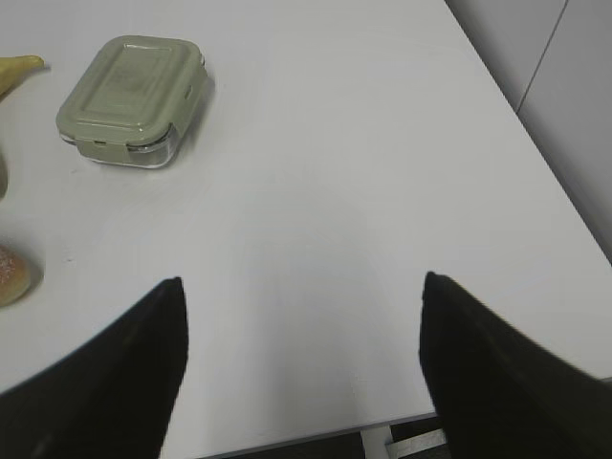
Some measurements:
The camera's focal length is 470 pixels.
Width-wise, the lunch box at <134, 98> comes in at 108 millimeters.
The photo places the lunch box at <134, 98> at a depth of 408 millimeters.
